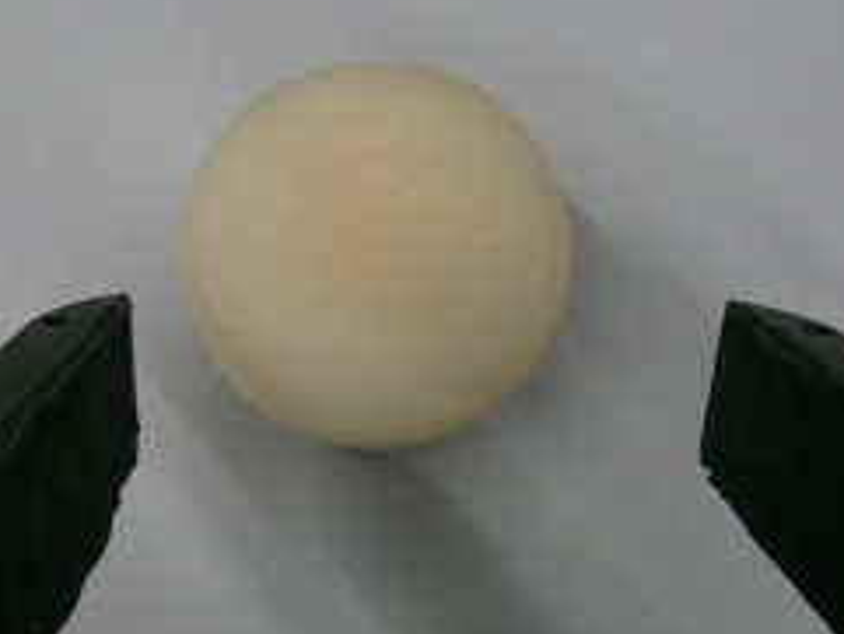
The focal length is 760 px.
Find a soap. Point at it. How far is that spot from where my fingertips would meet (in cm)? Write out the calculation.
Where the fingertips would meet: pixel (405, 338), depth ≈ 11.2 cm
Soap: pixel (379, 260), depth ≈ 11.7 cm
Forward = object depth − fingertip depth = 11.7 − 11.2 = 0.5 cm
Right of the fingertips ≈ -0.3 cm
Down from the fingertips ≈ -1.2 cm
Total distance = √(forward² + right² + down²) = √(0.5² + (-0.3)² + (-1.2)²) = 1.3 cm
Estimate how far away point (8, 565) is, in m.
0.066
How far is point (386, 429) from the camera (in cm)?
11.6
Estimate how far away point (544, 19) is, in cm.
16.7
